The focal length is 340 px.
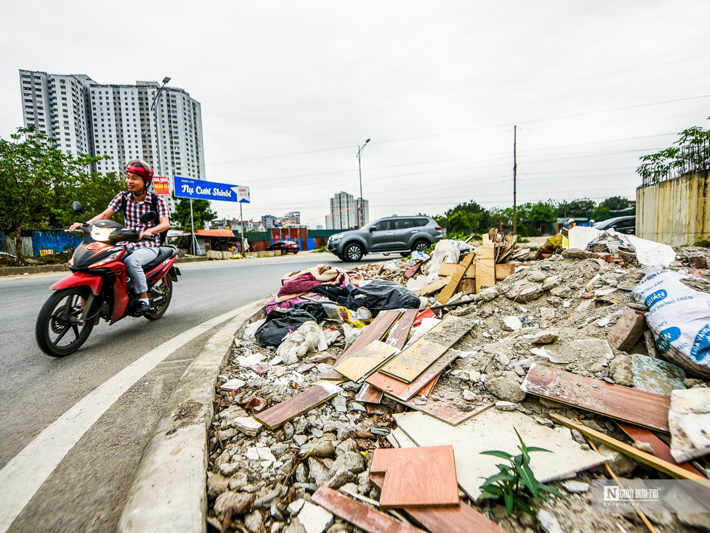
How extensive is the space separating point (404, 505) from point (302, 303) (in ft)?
8.81

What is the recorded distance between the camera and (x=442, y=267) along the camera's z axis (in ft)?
18.1

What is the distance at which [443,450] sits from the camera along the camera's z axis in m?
1.47

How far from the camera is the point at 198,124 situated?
141ft

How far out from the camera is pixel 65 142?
31497 millimetres

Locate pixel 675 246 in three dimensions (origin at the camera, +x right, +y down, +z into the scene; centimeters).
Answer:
(780, -49, 848)

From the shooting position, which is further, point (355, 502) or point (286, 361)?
point (286, 361)

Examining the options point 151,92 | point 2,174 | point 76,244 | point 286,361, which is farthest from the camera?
point 151,92

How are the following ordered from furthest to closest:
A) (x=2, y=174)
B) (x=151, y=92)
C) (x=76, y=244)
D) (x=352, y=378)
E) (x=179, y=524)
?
(x=151, y=92)
(x=76, y=244)
(x=2, y=174)
(x=352, y=378)
(x=179, y=524)

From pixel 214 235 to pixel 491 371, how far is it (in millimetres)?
36305

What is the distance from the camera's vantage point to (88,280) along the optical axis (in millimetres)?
3054

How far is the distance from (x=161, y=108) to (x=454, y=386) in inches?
1569

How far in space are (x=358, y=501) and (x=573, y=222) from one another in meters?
13.6

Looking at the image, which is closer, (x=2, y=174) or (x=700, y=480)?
(x=700, y=480)

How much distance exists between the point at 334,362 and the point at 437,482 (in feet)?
4.85

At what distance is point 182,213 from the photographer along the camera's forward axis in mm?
46986

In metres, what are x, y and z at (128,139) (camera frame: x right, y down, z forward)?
(-25.22, -14.03, 37.44)

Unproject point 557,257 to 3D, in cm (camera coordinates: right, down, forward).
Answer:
(275, -12, 471)

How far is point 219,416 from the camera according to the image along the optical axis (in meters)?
1.86

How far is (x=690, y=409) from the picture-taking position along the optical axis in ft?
4.79

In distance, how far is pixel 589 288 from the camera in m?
3.35

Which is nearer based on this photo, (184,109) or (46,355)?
(46,355)

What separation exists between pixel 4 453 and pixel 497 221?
76671mm
